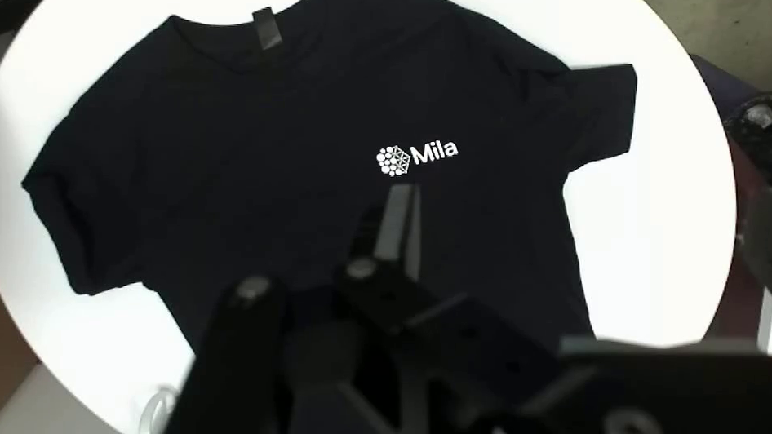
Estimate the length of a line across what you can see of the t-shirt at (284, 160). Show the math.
True size ≈ 62.8 cm
Endpoints: (34, 161), (594, 160)
Apparent size = sqrt((594 - 34)^2 + (161 - 160)^2) = 560 px
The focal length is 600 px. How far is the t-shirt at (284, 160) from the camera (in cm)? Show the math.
Distance = focal length * true size / apparent size = 600 * 62.8 / 560 = 67.3 cm
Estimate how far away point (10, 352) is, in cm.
151.6
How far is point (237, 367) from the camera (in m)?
0.09
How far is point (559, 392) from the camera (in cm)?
7.9
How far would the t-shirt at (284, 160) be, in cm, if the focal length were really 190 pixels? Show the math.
Distance = focal length * true size / apparent size = 190 * 62.8 / 560 = 21.3 cm
